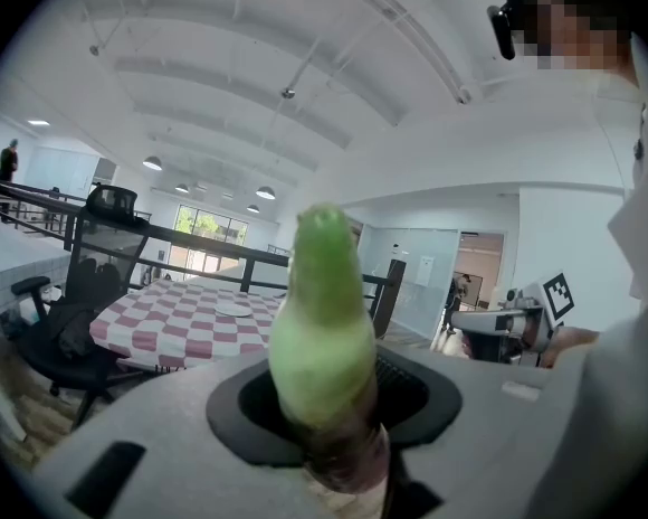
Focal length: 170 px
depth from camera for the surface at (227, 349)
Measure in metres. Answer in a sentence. In camera coordinates, the surface at (227, 349) has a depth of 0.46m.
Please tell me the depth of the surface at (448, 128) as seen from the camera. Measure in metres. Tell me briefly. The surface at (448, 128) is at a depth of 1.57m.
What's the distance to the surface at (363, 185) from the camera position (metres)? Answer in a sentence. The picture puts the surface at (363, 185) at a depth of 2.86m.
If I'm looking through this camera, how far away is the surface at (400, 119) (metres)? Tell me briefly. The surface at (400, 119) lies at roughly 2.26m from the camera.
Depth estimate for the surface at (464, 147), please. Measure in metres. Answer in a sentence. Relative to the camera, the surface at (464, 147) sits at a depth of 1.41m.
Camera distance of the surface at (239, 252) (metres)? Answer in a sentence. The distance from the camera to the surface at (239, 252) is 1.07m.
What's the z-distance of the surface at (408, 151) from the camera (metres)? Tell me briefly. The depth at the surface at (408, 151) is 2.11m.
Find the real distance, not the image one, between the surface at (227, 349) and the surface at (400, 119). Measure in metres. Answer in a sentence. Taking depth into account, the surface at (227, 349) and the surface at (400, 119) are 3.62m apart.
